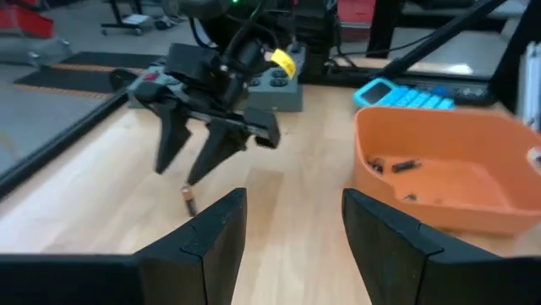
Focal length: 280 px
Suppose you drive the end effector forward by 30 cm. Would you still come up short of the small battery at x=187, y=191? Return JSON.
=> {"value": false}
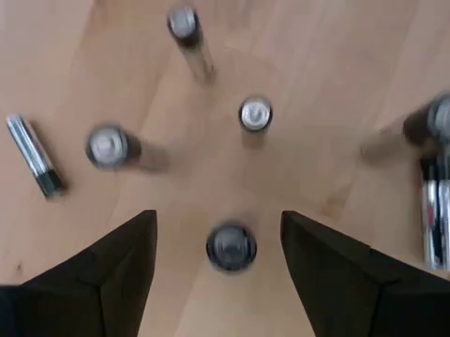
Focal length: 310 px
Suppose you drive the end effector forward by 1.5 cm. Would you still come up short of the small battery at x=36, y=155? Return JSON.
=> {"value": true}
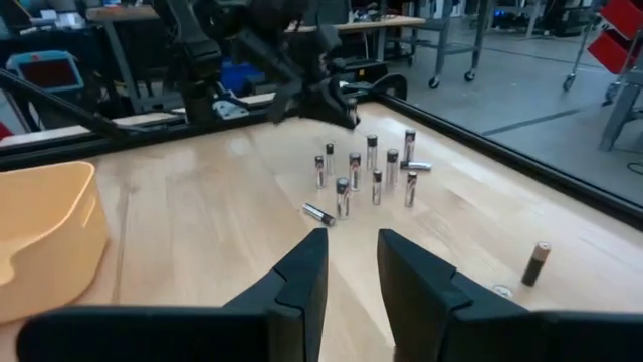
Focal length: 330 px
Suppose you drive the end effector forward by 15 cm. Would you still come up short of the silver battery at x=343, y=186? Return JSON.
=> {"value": true}
